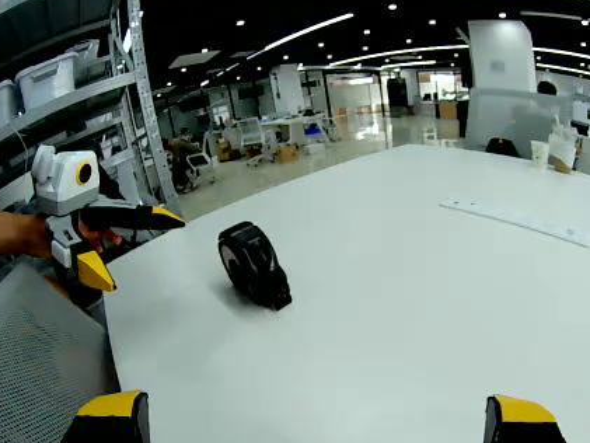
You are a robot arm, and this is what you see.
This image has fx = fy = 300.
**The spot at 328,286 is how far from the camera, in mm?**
340 mm.

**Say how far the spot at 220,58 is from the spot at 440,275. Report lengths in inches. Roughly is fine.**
About 215 in, straight-line.

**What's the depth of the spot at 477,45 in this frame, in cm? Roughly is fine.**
Close to 374 cm.

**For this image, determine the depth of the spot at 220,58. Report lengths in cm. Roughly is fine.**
462 cm.

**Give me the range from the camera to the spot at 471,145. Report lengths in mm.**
It's about 1055 mm away.

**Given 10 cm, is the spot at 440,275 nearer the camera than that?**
No

